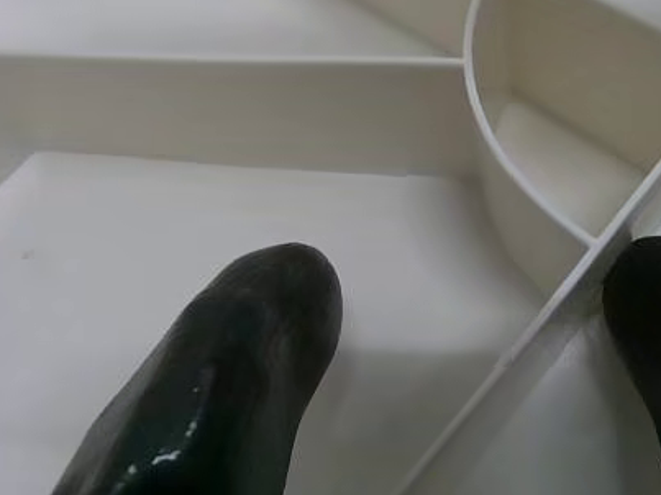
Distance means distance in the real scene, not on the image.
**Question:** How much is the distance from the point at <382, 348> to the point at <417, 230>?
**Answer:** Around 0.9 inches.

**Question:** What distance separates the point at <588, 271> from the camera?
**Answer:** Around 3.4 inches.

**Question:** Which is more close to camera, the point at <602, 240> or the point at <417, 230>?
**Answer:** The point at <602, 240>.

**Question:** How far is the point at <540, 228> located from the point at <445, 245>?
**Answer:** Around 1.0 inches.

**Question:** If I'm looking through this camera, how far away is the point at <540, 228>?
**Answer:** Around 3.7 inches.

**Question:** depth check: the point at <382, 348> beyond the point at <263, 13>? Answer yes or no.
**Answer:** No.

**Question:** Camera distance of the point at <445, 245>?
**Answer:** Around 4.6 inches.

